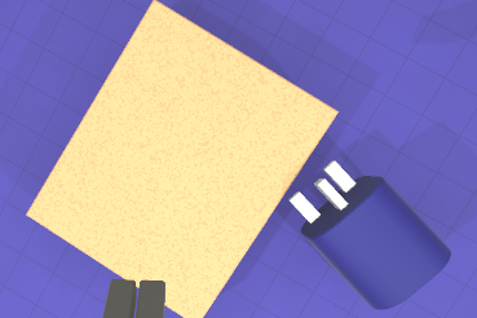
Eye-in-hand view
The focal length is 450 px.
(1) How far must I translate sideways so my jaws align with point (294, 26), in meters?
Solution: 0.066 m right, roughly.
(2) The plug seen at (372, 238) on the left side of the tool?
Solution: No
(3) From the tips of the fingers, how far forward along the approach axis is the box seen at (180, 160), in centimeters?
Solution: About 9.7 cm along the axis.
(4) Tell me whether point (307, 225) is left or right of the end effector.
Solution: Confirmed: right.
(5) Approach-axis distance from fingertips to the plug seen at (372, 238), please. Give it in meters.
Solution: Close to 0.064 m.
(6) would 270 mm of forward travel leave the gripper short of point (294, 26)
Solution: No
